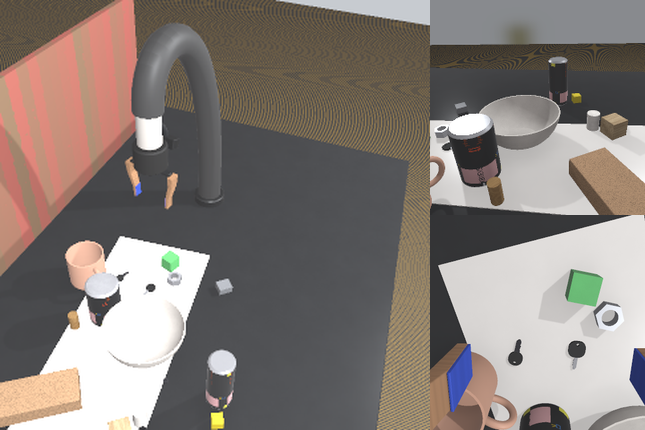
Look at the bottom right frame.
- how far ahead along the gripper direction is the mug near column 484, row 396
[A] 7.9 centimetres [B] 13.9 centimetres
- B
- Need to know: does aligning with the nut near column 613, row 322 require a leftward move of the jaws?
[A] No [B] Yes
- A
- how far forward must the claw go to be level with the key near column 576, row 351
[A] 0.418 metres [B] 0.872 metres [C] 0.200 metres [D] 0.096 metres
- C
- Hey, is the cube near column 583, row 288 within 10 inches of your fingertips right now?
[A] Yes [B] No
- A
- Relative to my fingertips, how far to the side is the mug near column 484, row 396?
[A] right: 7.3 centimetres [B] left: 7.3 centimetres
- B
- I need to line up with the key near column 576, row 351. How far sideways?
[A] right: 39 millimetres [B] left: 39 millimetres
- A
